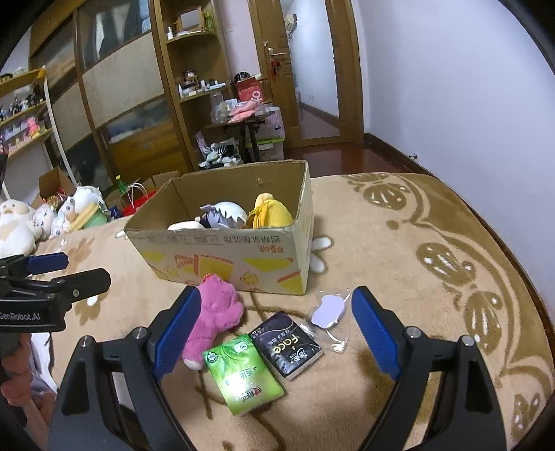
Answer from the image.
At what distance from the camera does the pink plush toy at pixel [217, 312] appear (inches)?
8.6 inches
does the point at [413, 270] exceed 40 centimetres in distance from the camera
nope
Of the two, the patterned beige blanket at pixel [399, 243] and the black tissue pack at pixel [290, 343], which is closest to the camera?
the black tissue pack
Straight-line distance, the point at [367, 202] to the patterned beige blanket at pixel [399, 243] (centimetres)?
11.5 centimetres
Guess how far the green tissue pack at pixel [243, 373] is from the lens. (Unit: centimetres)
16.6 centimetres
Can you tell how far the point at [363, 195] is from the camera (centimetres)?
39.5 centimetres
